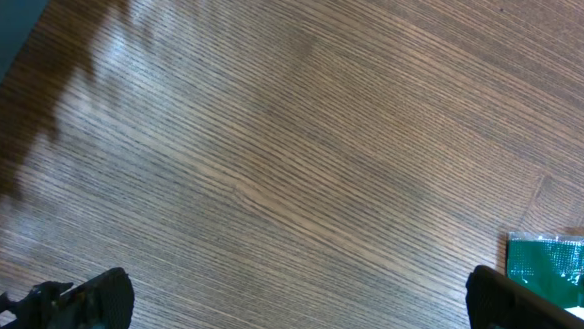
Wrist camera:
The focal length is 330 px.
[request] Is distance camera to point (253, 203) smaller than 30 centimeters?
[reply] Yes.
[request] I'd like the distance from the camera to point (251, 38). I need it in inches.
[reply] Approximately 7.0 inches.
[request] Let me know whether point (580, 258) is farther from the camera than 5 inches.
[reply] Yes.
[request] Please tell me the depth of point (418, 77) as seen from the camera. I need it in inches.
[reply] Approximately 7.4 inches.
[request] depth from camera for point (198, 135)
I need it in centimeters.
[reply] Approximately 17.5 centimeters.
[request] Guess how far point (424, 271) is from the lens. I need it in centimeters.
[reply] Approximately 18.7 centimeters.
